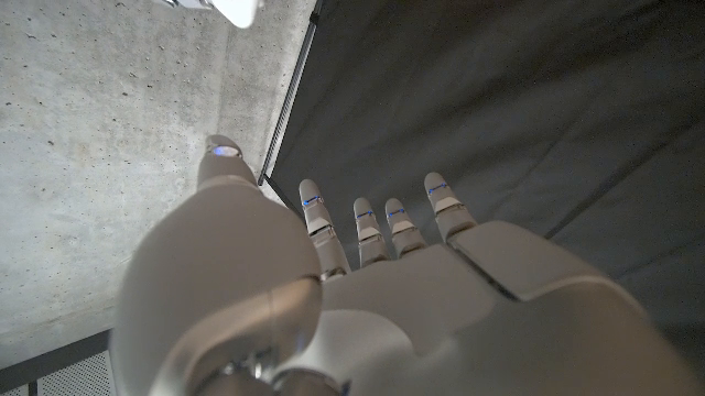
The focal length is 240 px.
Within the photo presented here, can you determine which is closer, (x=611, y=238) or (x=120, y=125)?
(x=611, y=238)

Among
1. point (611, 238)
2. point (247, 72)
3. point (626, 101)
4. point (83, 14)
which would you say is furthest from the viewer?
point (247, 72)

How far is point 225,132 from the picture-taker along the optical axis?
2.700 ft

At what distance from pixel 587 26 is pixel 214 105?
33.33 inches

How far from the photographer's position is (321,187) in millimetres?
793

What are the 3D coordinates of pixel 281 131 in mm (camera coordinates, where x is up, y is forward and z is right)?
(244, 893, -239)

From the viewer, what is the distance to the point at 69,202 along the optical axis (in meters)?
0.66

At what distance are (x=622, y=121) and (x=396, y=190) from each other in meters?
0.38

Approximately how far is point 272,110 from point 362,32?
42.7cm

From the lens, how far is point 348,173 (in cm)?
70.2

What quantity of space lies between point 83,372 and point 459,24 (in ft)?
5.08

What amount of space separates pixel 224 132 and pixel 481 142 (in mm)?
765

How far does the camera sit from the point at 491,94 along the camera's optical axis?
438 millimetres

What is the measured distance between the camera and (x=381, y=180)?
630mm

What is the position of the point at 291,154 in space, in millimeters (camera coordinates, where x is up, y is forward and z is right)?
(163, 874, -199)

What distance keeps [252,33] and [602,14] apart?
0.74 meters

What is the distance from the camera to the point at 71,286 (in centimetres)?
80.5

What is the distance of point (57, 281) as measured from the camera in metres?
0.77

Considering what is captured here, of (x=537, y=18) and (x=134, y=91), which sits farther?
(x=134, y=91)

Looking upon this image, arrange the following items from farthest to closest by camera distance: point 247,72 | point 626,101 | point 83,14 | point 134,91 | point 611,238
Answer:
point 247,72, point 134,91, point 83,14, point 611,238, point 626,101

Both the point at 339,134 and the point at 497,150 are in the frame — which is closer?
the point at 497,150

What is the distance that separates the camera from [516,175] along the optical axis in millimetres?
435

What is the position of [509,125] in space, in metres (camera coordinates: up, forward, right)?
(0.126, 0.428, 0.284)
